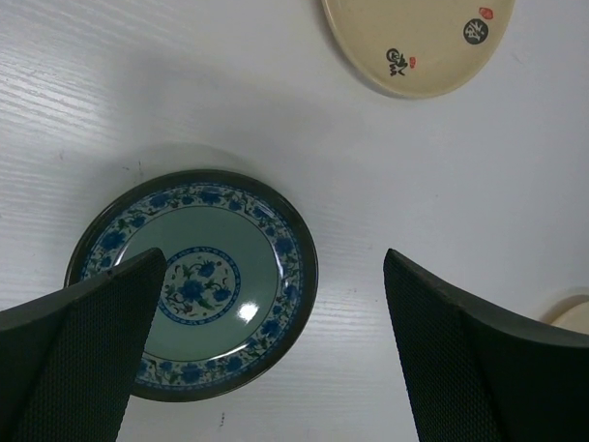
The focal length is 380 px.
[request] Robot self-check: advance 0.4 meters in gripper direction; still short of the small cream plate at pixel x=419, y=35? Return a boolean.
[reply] false
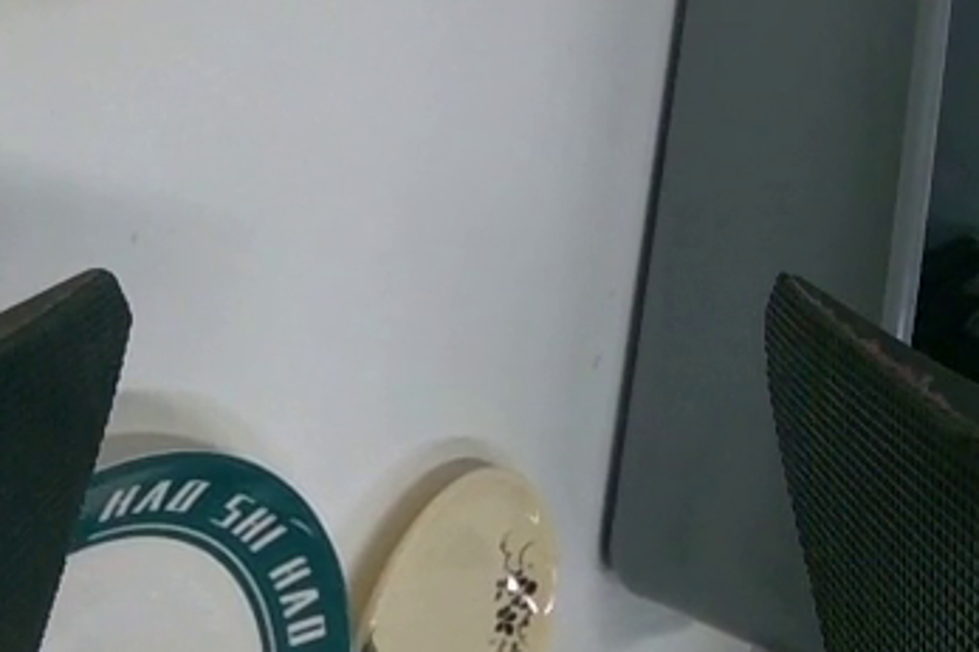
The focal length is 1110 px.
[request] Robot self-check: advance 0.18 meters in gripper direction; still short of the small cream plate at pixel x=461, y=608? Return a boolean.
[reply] false
